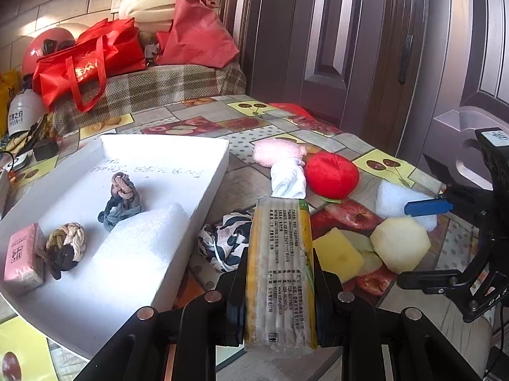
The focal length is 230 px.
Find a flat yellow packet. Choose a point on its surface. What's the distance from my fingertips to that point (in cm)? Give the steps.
Where the fingertips would meet: pixel (278, 260), depth ≈ 13.1 cm
Flat yellow packet: pixel (278, 255), depth ≈ 9.1 cm
Ahead = object depth - fingertip depth = 9.1 - 13.1 = -4.0 cm
Right of the fingertips ≈ 0.0 cm
Down from the fingertips ≈ -1.3 cm
Straight-line distance = √(ahead² + right² + down²) = √((-4.0)² + 0.0² + (-1.3)²) = 4.2 cm
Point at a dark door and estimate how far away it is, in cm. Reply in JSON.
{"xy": [355, 54], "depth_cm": 62.6}
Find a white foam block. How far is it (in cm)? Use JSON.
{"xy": [143, 240], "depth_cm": 12.9}
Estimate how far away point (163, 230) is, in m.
0.138
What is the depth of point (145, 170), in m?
0.290
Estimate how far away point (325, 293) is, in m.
0.081
